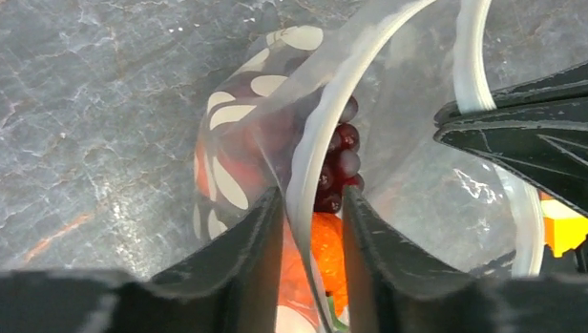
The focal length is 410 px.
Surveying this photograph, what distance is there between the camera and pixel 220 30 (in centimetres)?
34.5

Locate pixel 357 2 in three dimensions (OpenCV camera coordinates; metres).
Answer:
(0.059, -0.153, 0.374)

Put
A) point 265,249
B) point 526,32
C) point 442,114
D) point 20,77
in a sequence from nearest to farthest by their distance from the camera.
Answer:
point 265,249 < point 442,114 < point 20,77 < point 526,32

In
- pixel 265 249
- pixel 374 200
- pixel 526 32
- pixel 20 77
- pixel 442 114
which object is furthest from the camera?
pixel 526 32

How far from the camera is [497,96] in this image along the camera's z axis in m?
0.15

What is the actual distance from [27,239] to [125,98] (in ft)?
0.41

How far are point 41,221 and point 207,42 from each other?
7.35 inches

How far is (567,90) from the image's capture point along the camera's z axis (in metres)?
0.14

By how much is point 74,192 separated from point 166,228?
0.240 ft

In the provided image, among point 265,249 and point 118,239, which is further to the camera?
point 118,239

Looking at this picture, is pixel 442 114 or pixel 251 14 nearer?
pixel 442 114

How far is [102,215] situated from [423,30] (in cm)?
33.0

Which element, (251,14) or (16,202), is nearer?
(16,202)

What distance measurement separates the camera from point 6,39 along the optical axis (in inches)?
12.13

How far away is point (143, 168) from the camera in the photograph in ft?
1.10

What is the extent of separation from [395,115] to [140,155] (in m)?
0.23

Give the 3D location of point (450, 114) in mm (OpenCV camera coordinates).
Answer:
(62, -21, 159)

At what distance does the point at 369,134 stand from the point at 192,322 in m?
0.35

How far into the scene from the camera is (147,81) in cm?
33.3

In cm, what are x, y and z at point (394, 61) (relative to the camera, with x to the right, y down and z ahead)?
(9.6, -10.0, 38.5)

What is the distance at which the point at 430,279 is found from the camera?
7.2cm

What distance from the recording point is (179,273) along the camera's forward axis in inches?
3.10

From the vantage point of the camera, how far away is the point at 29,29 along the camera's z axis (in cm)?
31.1
